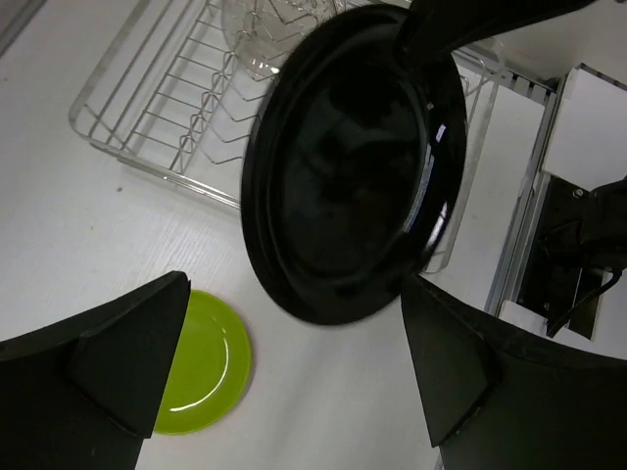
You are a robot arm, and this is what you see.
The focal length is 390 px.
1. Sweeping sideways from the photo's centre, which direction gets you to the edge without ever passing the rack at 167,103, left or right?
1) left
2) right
2
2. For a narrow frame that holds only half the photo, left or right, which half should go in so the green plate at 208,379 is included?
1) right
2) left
2
